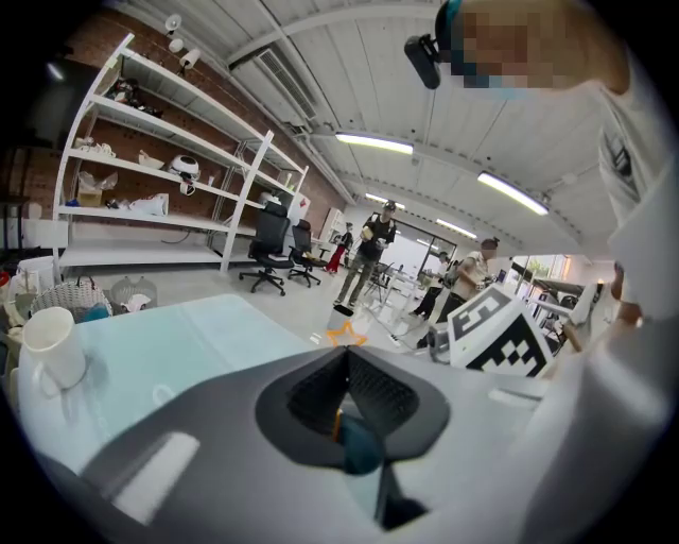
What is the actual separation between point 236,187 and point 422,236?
4740 mm

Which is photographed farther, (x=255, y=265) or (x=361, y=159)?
(x=361, y=159)

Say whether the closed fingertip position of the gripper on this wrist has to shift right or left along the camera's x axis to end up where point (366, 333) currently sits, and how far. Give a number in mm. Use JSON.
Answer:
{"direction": "right", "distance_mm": 315}

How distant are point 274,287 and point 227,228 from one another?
3.208 feet

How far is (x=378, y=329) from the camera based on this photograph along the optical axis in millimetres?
2137

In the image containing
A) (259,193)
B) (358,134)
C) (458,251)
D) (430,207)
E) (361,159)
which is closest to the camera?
(358,134)

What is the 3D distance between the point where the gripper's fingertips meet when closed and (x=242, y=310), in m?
0.438

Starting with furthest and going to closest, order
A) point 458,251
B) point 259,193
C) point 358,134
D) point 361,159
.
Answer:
1. point 458,251
2. point 361,159
3. point 259,193
4. point 358,134

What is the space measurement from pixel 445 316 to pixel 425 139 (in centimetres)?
243.7

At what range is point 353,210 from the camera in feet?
16.172

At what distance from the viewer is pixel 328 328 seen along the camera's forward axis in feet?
5.619

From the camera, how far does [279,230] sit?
2.151m

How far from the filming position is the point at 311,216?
4.238 meters

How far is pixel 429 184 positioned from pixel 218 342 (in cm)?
395.4

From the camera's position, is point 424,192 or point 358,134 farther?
point 424,192

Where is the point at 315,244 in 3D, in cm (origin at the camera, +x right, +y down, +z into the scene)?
(-70.1, -69.0, 435.8)

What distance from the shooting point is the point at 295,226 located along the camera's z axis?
9.076 feet

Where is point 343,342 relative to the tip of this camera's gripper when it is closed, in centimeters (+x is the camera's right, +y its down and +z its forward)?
(1.4, 69.9, 146.4)

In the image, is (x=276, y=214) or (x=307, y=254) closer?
(x=276, y=214)

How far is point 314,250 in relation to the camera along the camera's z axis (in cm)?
437.0

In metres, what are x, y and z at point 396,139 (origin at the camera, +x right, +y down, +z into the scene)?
(0.851, -2.011, 2.008)

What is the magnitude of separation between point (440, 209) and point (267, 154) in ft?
12.742

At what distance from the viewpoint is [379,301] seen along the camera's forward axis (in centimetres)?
342.2

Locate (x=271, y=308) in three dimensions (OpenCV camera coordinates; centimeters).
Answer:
(-75.3, 41.8, 162.4)

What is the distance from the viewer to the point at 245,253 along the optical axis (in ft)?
7.817

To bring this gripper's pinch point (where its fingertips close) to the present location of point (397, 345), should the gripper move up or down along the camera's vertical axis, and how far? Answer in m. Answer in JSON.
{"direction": "down", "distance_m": 0.916}

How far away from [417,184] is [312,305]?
3.369m
